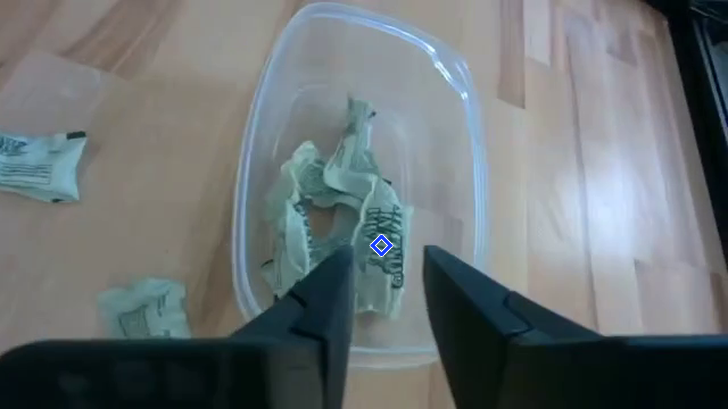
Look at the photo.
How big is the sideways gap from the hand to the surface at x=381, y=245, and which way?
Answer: 2 mm to the left
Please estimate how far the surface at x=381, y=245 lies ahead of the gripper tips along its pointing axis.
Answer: 39 mm
